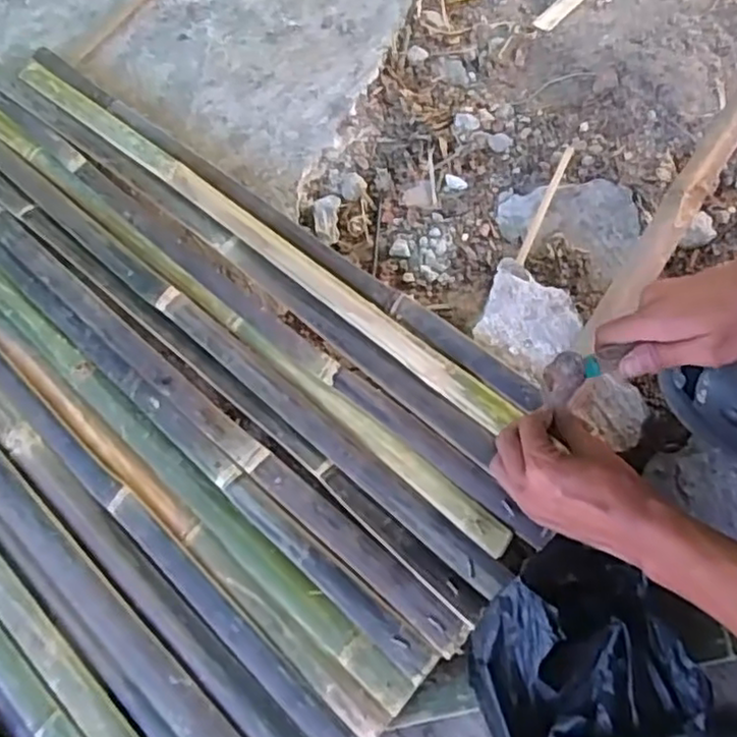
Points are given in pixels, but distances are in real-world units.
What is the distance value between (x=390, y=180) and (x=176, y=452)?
395 mm

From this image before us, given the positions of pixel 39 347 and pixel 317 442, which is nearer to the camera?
pixel 317 442

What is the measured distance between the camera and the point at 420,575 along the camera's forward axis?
60.9cm

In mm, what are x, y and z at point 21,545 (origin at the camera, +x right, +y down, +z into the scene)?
(-318, 154, 692)

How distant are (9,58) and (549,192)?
827mm

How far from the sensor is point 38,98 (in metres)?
0.907

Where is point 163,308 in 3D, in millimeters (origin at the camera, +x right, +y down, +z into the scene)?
(-215, -72, 740)

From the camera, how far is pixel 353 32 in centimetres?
88.6

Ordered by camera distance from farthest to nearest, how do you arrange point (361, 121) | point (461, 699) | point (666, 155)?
point (361, 121) → point (666, 155) → point (461, 699)

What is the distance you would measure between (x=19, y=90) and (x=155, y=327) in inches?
18.05

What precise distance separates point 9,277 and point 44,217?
0.264 ft

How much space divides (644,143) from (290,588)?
0.626m

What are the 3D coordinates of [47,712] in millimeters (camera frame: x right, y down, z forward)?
(-267, 280, 650)

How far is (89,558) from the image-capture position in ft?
2.236

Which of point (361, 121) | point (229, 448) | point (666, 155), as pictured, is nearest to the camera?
point (229, 448)

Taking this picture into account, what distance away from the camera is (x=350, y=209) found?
2.649 feet

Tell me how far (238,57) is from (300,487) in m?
0.615

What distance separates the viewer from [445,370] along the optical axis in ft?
2.110

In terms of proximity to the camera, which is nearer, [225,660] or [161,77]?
[225,660]

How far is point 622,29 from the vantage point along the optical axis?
0.840 meters

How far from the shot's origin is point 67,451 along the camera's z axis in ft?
2.373

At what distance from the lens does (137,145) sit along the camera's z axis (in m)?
0.830

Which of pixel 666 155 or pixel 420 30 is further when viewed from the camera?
pixel 420 30
